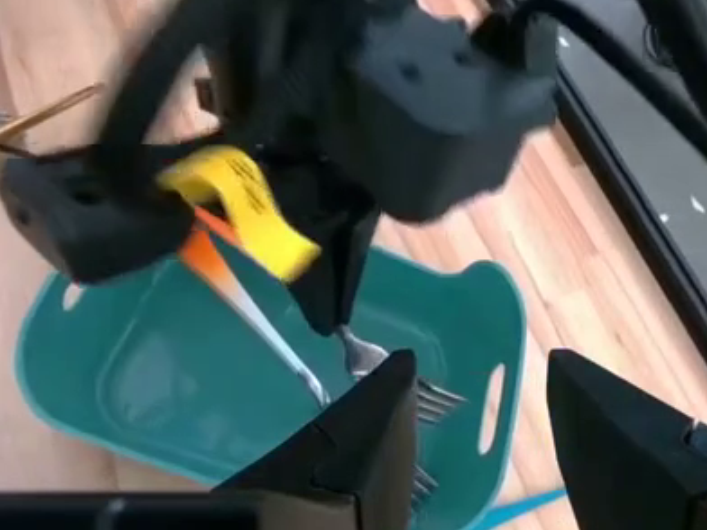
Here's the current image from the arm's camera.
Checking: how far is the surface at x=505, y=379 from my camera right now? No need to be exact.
0.28 metres
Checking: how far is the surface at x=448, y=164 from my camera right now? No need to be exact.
0.15 metres
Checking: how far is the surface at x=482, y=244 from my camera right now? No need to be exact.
0.41 metres
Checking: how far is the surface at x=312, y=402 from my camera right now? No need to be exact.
0.32 metres
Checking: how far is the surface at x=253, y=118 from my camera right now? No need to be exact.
0.18 metres
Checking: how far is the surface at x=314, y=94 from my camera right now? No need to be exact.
0.17 metres
